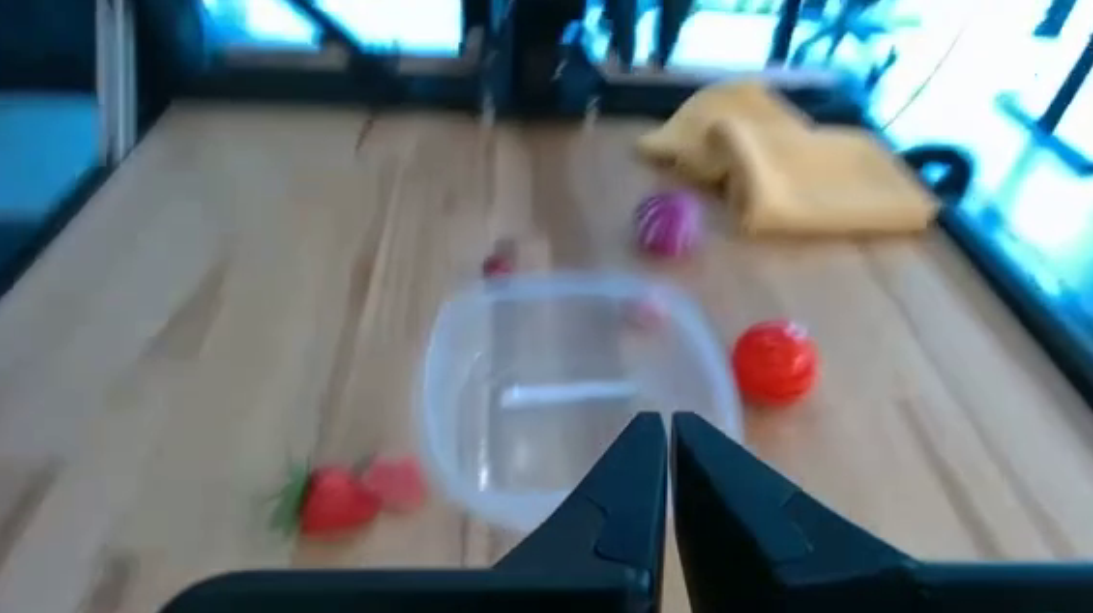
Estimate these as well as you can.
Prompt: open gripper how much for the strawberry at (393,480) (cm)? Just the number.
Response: 3.1

